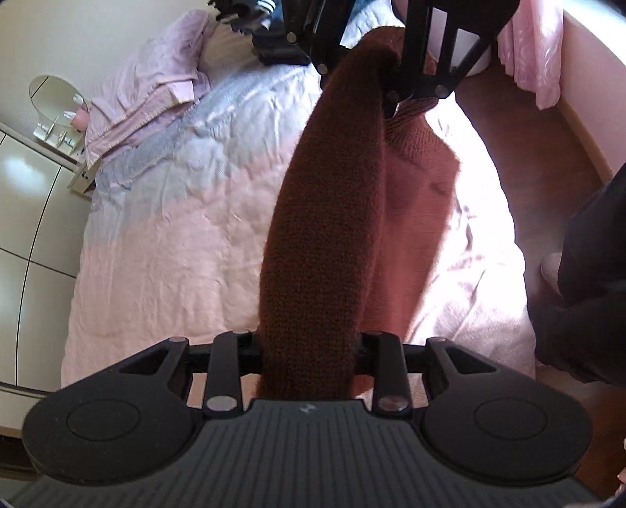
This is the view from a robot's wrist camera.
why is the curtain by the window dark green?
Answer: it's not green, it's pink
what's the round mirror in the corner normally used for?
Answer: looking at your reflection
what is distance of the point at (x=156, y=86) to the camera
Answer: About 76.5 cm.
How distant is the point at (x=156, y=86) from pixel (x=451, y=383)?
Answer: About 106.7 cm.
what depth is the rust-brown knitted sweater at (x=324, y=219) at
Answer: About 10.0 cm.
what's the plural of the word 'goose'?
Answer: geese
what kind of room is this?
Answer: a bedroom
